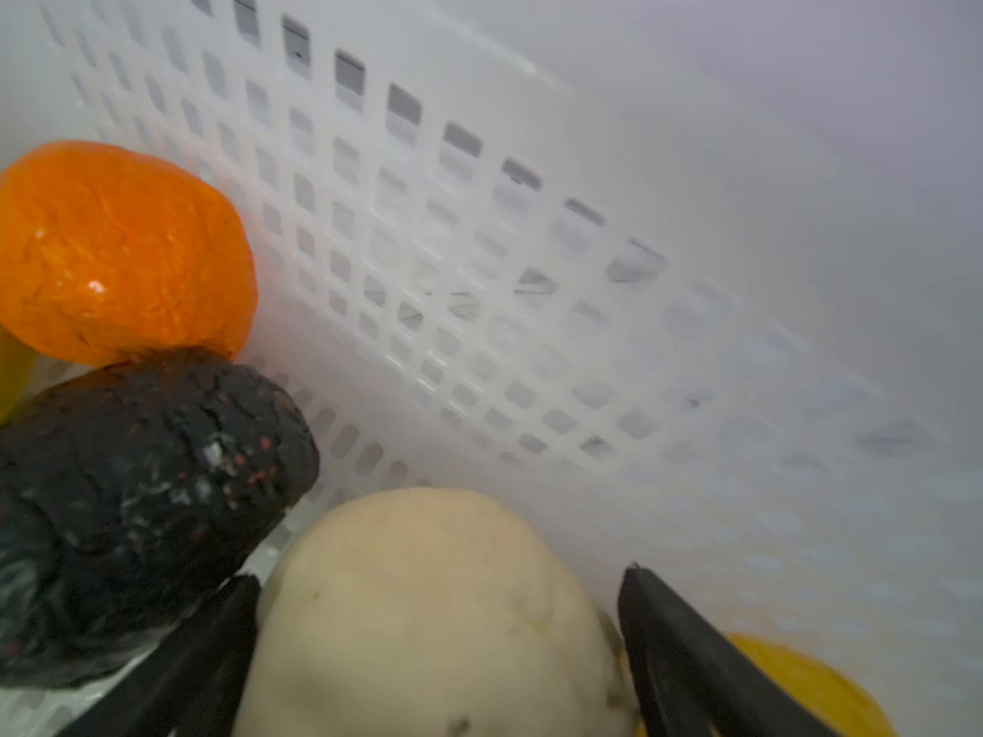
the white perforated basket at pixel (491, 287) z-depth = 0.081 m
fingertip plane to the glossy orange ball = 0.026 m
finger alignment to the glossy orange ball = Left: 0.067 m, up: 0.067 m
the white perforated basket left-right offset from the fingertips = Right: 0.012 m
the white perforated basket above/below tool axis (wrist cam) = Up: 0.062 m
